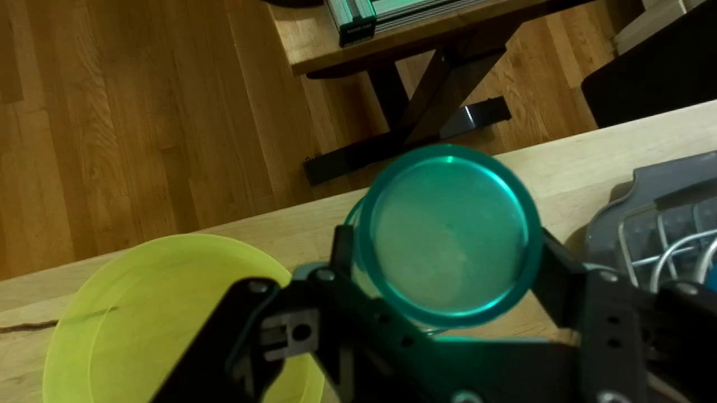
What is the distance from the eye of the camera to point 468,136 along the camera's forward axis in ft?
4.217

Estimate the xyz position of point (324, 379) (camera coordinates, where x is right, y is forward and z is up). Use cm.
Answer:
(-2.6, 28.7, -12.3)

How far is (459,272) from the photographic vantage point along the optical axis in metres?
0.148

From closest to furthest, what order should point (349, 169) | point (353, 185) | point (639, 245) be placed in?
point (639, 245)
point (349, 169)
point (353, 185)

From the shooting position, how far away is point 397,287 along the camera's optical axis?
0.486 ft

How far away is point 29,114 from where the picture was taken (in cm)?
120.4

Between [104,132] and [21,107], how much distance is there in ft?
0.822

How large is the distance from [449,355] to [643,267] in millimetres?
281

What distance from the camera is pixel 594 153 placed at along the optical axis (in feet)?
1.159

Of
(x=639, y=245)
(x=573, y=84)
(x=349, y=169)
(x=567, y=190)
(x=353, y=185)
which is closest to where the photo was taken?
(x=639, y=245)

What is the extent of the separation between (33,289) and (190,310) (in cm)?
11.3

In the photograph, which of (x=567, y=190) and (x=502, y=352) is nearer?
(x=502, y=352)

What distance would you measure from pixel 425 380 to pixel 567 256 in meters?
0.085

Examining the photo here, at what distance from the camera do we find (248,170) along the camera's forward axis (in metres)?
1.220

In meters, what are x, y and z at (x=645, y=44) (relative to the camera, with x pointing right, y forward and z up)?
(0.778, 1.129, 0.436)

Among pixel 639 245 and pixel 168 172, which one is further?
pixel 168 172

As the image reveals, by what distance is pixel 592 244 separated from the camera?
31.7cm

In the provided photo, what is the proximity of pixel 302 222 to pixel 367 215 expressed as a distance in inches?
6.81

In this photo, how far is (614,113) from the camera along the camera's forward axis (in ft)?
4.140

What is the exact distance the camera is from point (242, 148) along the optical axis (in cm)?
123.0

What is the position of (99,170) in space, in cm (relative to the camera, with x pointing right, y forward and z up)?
(-76.0, 119.2, 9.3)

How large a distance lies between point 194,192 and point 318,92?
0.480 metres

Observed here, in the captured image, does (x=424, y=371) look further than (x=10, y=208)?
No
